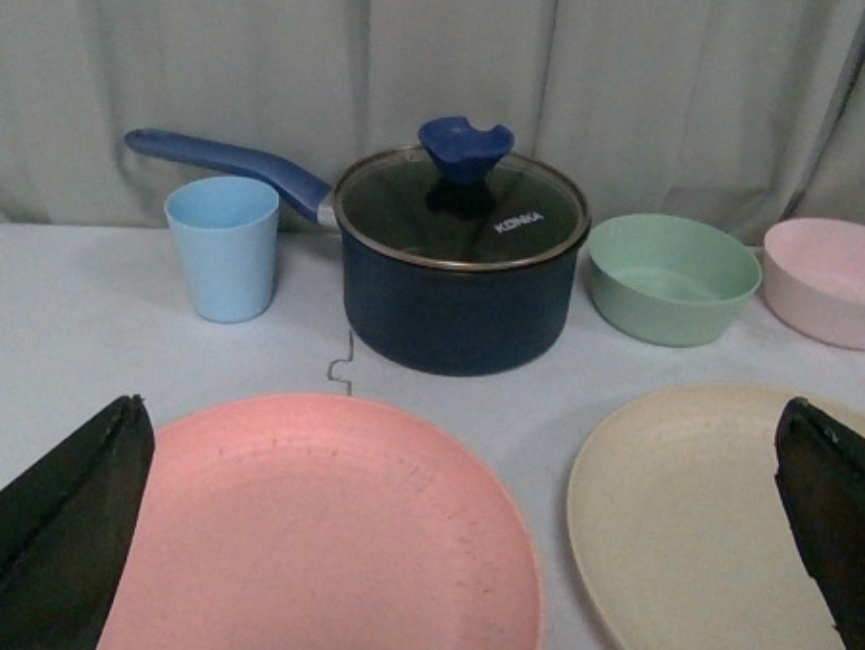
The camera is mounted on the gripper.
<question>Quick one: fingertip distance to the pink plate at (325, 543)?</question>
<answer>31.7 cm</answer>
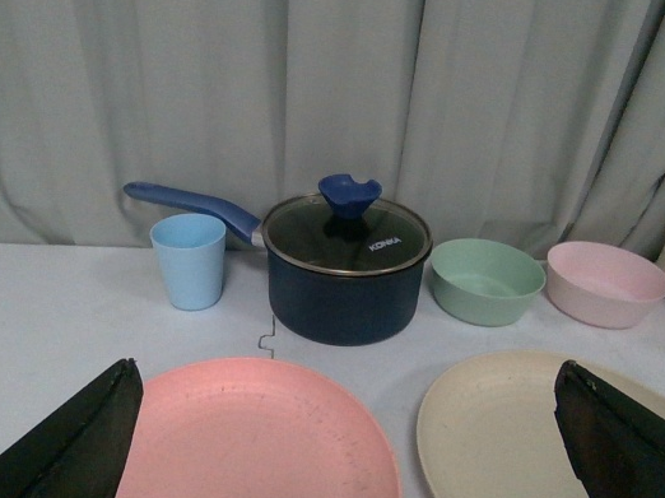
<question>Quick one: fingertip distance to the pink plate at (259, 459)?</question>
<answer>31.5 cm</answer>
